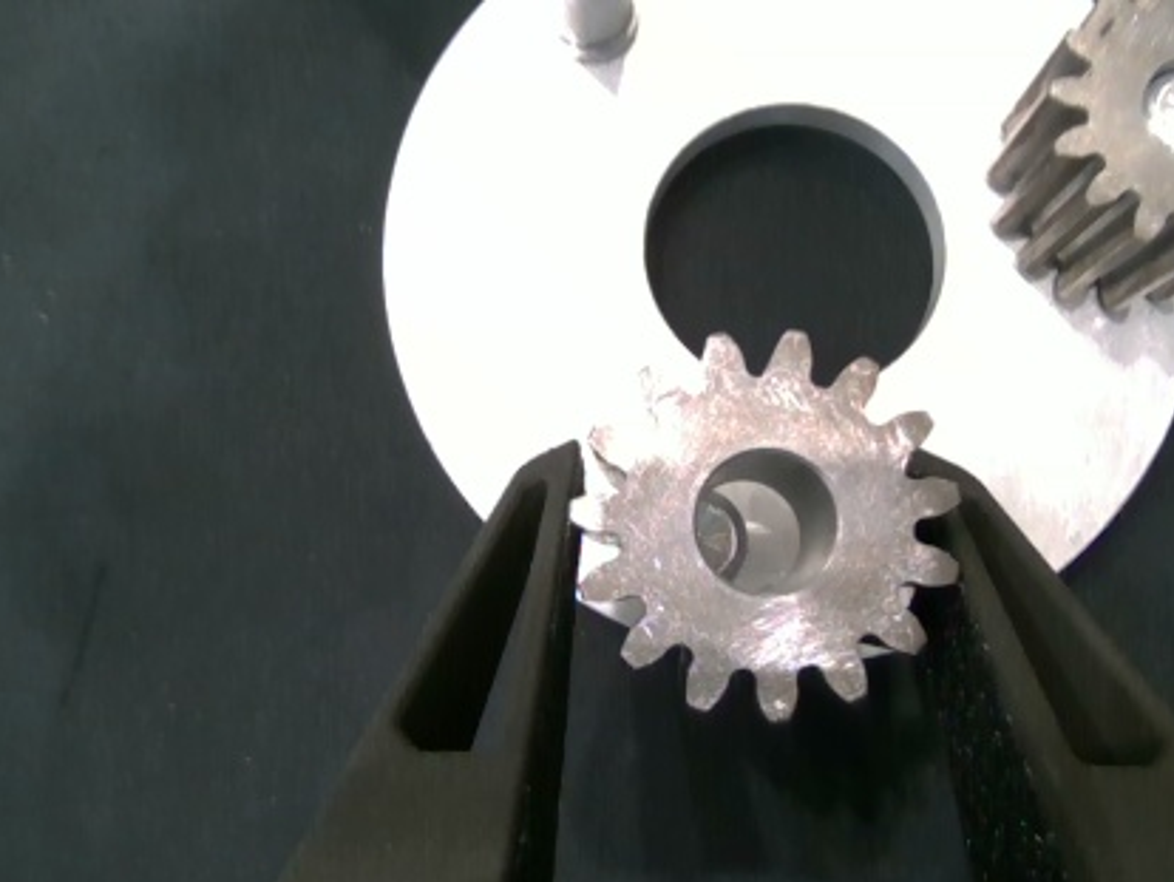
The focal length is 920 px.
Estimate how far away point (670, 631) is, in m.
0.097
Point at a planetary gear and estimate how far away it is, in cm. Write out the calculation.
Pixel: (690, 611)
Edge pixels: (628, 662), (871, 420)
Size in pixels = sqrt((871 - 628)^2 + (662 - 420)^2) = 343 px
Actual size: about 3.7 cm
Distance = focal length * actual size / size in pixels = 920 * 3.7 / 343 = 9.9 cm
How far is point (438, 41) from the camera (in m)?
0.163
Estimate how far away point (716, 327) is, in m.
0.159
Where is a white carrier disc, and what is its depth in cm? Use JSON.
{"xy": [494, 256], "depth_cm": 15.3}
